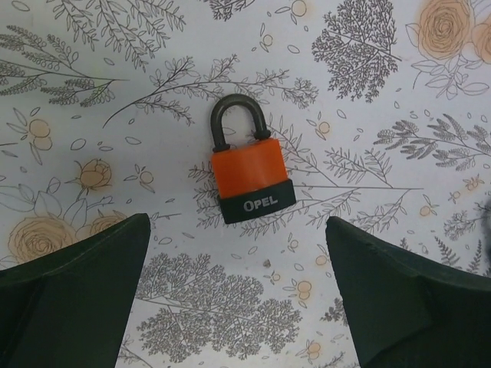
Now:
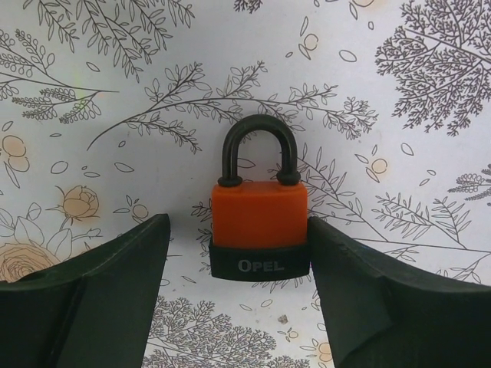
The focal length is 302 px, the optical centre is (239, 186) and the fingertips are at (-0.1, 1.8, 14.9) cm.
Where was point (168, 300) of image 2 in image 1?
[171, 257]
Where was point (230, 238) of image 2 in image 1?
[232, 188]
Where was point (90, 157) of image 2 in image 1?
[105, 134]
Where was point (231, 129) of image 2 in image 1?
[216, 105]
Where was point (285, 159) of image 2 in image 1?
[258, 124]
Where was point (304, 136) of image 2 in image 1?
[269, 108]
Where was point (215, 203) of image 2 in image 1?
[214, 162]
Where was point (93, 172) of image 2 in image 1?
[107, 146]
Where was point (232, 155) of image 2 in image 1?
[219, 123]
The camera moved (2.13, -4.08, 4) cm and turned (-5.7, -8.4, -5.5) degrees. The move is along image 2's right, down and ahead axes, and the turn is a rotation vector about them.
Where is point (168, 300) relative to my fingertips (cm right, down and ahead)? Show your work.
In image 1: (171, 257)
Lens distortion: small
Corrected for the turn = (171, 257) rotated by (5.7, 8.4, 5.5) degrees = (212, 220)
Disparity in y = 220 − 300 = -80 px
Pixels from centre = 220 − 186 = 34 px
Depth = (focal length × move down − pixels from centre × move ahead) ÷ disparity = (302 × (-4.08) − 34 × 4) ÷ (-80) = (-1232.16 − 136) ÷ (-80) = -1368.16 ÷ (-80) = 17.1 cm
Right of the camera = (x − centre x) × depth ÷ focal length = (168 − 239) × 17.1 ÷ 302 = -4.0 cm
Down from the camera = (y − centre y) × depth ÷ focal length = (300 − 186) × 17.1 ÷ 302 = 6.5 cm
Offset = (right, down, depth) − fingertips = (-4.0, 6.5, 17.1) − (-0.1, 1.8, 14.9) = (-3.9, 4.7, 2.2) cm
Between the fingers? no
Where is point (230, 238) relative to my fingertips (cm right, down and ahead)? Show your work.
In image 1: (232, 188)
Lens distortion: small
Corrected for the turn = (232, 188) rotated by (5.7, 8.4, 5.5) degrees = (278, 159)
Disparity in y = 159 − 238 = -79 px
Pixels from centre = 159 − 186 = -27 px
Depth = (focal length × move down − pixels from centre × move ahead) ÷ disparity = (302 × (-4.08) − (-27) × 4) ÷ (-79) = (-1232.16 − (-108)) ÷ (-79) = -1124.16 ÷ (-79) = 14.2 cm
Right of the camera = (x − centre x) × depth ÷ focal length = (230 − 239) × 14.2 ÷ 302 = -0.4 cm
Down from the camera = (y − centre y) × depth ÷ focal length = (238 − 186) × 14.2 ÷ 302 = 2.4 cm
Offset = (right, down, depth) − fingertips = (-0.4, 2.4, 14.2) − (-0.1, 1.8, 14.9) = (-0.3, 0.6, -0.7) cm
Between the fingers? yes
